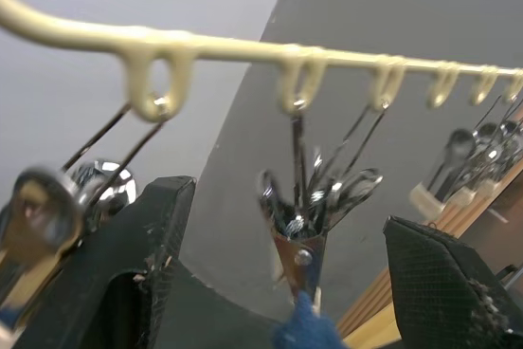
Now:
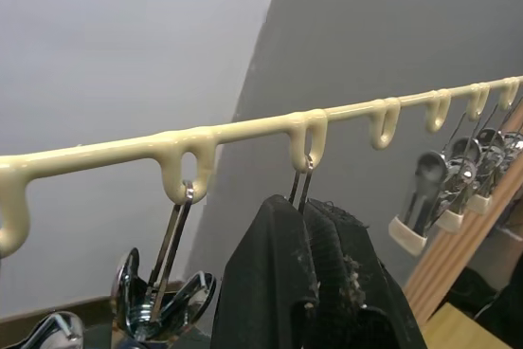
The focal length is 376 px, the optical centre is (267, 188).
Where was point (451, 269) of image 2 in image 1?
hidden
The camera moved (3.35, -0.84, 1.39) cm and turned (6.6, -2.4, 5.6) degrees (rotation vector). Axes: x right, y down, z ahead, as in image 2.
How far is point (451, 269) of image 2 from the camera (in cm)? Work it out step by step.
Match in image 1: hidden, so can't triangulate
Depth: about 63.1 cm
